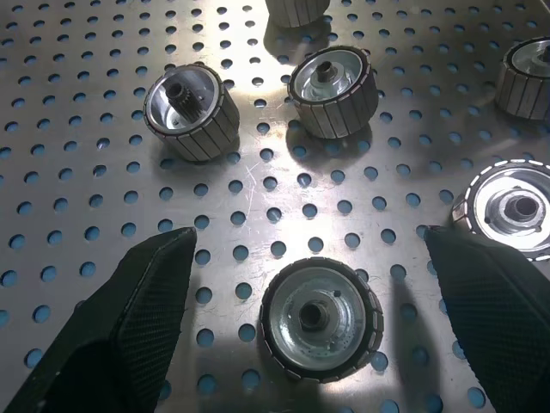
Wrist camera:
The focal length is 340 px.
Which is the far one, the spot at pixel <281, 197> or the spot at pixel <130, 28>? spot at pixel <130, 28>
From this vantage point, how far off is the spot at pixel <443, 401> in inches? 4.3
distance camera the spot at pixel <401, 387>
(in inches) 4.4
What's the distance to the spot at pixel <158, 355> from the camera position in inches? 2.9
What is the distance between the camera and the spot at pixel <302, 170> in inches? 5.9
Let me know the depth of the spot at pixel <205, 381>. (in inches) 4.5
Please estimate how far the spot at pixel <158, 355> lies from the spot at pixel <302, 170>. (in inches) 3.9
